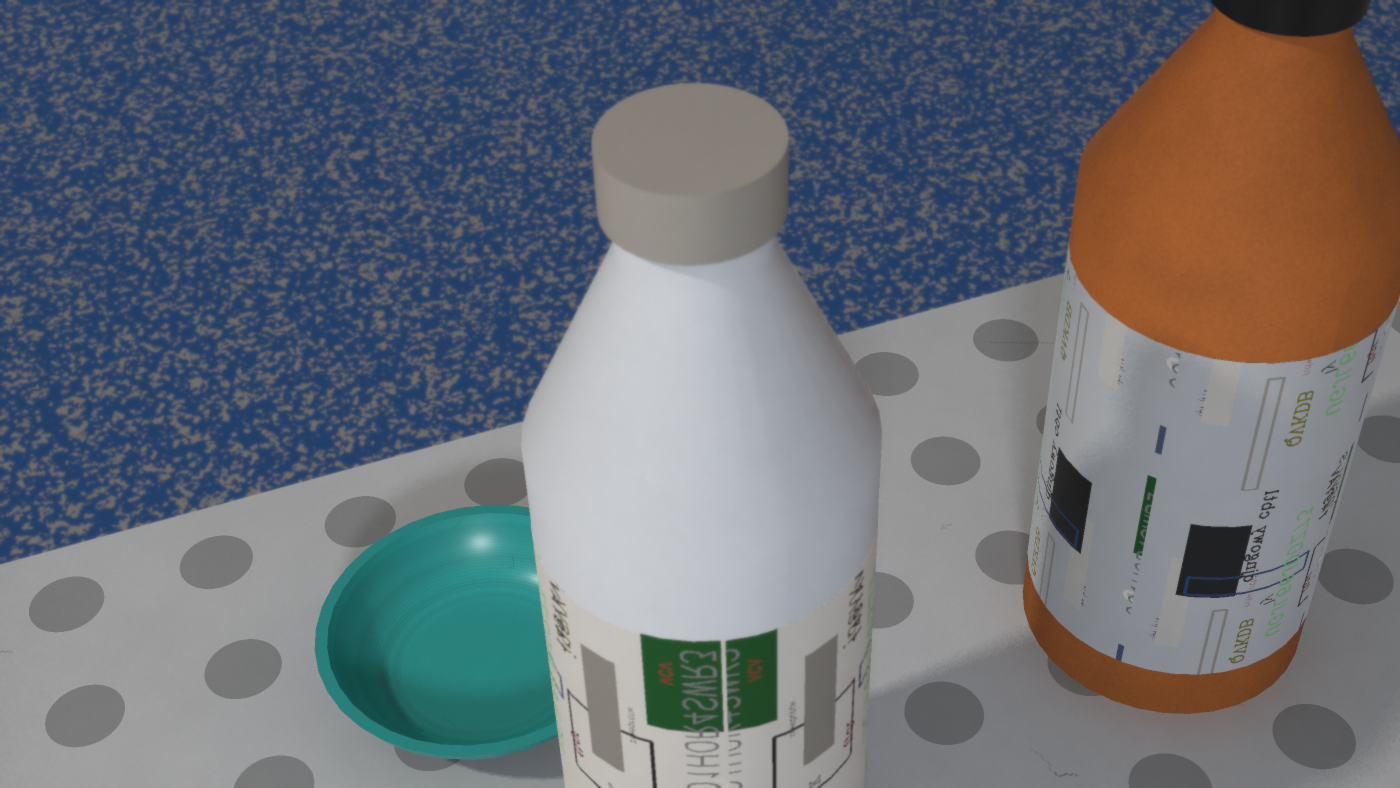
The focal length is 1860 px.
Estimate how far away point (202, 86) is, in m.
2.26
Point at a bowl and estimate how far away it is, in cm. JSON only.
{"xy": [443, 637], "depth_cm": 46.6}
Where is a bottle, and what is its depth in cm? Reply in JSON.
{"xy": [703, 475], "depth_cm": 29.5}
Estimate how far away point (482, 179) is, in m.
2.10
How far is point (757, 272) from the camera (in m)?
0.29
